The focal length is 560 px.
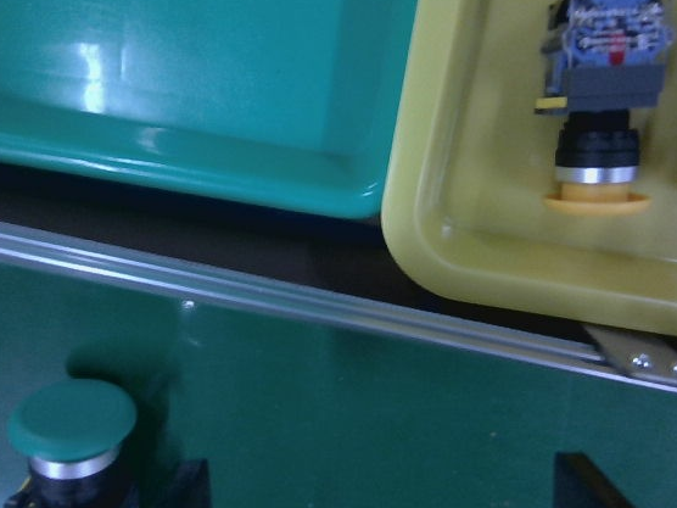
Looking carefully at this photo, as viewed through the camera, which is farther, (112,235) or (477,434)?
(112,235)

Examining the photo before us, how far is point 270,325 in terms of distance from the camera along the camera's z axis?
188mm

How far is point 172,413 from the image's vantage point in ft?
0.666

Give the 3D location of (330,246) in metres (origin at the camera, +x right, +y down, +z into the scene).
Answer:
(-0.004, -0.003, 0.251)

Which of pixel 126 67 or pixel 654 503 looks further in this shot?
pixel 126 67

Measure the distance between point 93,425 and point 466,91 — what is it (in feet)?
0.619

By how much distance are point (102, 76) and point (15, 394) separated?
129mm

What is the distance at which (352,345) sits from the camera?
0.619ft

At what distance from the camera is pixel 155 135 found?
9.17 inches

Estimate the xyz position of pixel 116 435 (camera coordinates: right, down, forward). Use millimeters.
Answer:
(-78, 64, 197)

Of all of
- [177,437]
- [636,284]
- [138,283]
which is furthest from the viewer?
[636,284]

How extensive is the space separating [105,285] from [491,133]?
0.522 ft

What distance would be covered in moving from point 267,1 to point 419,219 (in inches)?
4.09

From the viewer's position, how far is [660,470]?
0.654 feet

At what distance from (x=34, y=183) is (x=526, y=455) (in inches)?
9.12

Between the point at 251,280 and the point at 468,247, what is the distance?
0.295 feet

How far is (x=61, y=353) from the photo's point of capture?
199mm

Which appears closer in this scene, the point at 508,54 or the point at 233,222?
the point at 508,54

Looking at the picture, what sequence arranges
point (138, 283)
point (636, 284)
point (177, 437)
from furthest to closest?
point (636, 284) → point (177, 437) → point (138, 283)

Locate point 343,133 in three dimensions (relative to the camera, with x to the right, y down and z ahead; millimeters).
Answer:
(2, -50, 234)

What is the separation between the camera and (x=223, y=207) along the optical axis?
247 millimetres

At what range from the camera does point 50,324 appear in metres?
0.195

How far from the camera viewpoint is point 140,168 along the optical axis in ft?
0.719
